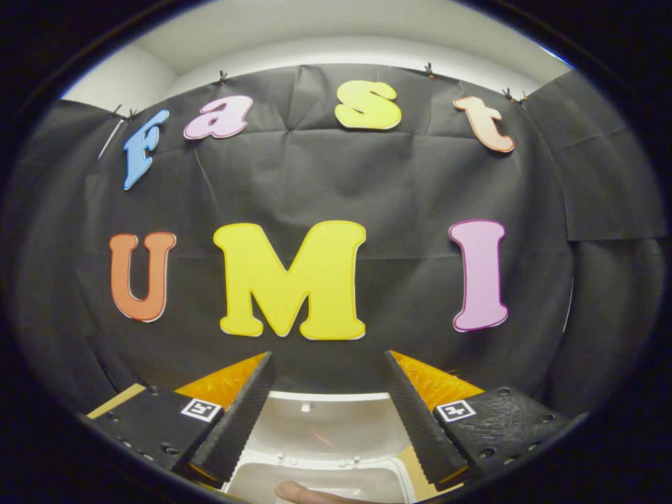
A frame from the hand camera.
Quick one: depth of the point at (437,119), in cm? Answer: 49.0cm
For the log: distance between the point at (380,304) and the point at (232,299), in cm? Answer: 33.7cm
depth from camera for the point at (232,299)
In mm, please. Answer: 463mm
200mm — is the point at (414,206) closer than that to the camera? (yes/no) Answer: no
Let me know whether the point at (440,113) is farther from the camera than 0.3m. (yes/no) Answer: yes
